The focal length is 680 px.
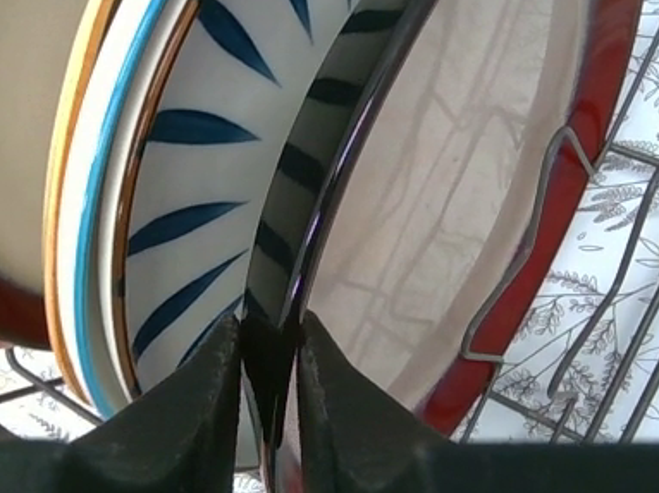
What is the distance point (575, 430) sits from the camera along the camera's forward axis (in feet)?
0.949

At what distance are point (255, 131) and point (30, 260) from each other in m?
0.103

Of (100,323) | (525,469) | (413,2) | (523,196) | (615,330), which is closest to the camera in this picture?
(525,469)

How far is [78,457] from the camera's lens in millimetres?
39

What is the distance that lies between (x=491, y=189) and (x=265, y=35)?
95mm

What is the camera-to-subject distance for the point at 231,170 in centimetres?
17.0

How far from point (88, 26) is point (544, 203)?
181mm

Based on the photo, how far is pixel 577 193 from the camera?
0.914 feet

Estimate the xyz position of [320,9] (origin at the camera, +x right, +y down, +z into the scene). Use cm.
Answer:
(-0.2, -6.1, 17.4)

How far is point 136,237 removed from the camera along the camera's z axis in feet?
0.495

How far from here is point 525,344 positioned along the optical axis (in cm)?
29.7

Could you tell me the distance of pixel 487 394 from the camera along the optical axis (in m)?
0.294

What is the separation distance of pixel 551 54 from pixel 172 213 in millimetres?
125

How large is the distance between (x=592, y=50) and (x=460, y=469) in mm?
217

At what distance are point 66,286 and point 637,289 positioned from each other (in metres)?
0.235

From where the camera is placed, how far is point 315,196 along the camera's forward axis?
11.4cm

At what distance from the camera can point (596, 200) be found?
295 millimetres

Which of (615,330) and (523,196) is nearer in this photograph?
(523,196)

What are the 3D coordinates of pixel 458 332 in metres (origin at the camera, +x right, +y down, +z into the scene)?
(0.047, 0.032, 0.253)

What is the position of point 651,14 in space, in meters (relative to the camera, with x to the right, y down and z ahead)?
(0.136, -0.098, 0.294)

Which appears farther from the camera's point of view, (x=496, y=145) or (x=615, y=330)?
(x=615, y=330)

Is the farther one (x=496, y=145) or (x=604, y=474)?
(x=496, y=145)

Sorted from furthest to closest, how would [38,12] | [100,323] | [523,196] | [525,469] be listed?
[523,196]
[38,12]
[100,323]
[525,469]
